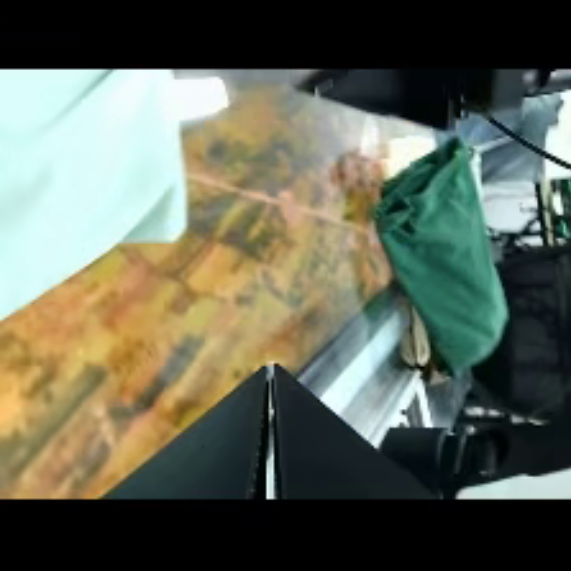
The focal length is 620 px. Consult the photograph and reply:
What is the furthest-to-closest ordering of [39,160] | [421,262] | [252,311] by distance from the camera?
[421,262]
[252,311]
[39,160]

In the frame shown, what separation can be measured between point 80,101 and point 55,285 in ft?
0.392

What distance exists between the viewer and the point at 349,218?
0.747 meters

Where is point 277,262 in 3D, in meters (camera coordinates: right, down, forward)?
(-0.007, -0.022, 0.590)

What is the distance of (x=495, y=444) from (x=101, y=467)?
0.496 m

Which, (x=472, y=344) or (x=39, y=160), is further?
(x=472, y=344)

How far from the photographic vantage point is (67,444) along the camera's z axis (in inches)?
14.17

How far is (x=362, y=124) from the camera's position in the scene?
2.644 feet

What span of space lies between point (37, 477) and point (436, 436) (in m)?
0.496

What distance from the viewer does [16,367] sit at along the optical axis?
1.097ft

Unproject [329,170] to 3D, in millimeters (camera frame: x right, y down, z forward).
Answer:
(50, -132, 706)

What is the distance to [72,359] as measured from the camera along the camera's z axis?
0.368 m

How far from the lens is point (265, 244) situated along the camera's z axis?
0.572 metres

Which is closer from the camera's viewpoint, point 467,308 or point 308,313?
point 308,313

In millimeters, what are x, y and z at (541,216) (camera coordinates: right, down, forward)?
(944, -255, 2302)

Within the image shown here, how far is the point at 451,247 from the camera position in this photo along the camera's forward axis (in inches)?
34.18

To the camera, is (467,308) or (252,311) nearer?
(252,311)

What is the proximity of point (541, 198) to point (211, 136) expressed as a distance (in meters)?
2.068

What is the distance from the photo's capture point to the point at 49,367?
35.4 cm

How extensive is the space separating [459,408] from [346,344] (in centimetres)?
50.9

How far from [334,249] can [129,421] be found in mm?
363

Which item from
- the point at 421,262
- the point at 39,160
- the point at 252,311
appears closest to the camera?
the point at 39,160

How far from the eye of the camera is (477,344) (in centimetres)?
93.3
